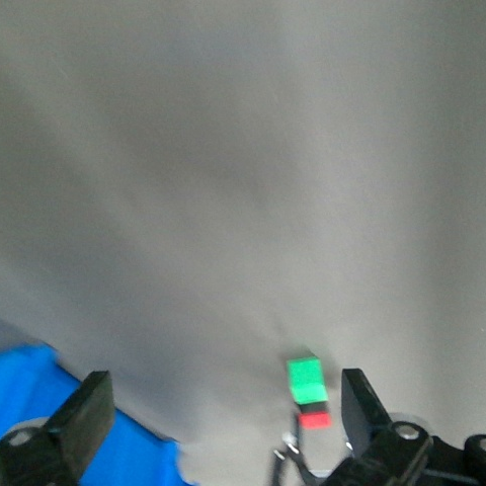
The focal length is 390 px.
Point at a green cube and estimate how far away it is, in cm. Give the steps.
Pixel: (307, 387)
Opposite edges: (303, 359), (310, 402)
Span in pixels = sqrt((310 - 303)**2 + (402 - 359)**2) = 44 px
Real span ~ 4.8 cm
Depth = focal length * real span / span in pixels = 390 * 4.8 / 44 = 42.5 cm
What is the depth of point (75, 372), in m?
0.462
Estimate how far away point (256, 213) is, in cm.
31.7
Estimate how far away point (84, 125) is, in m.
0.265
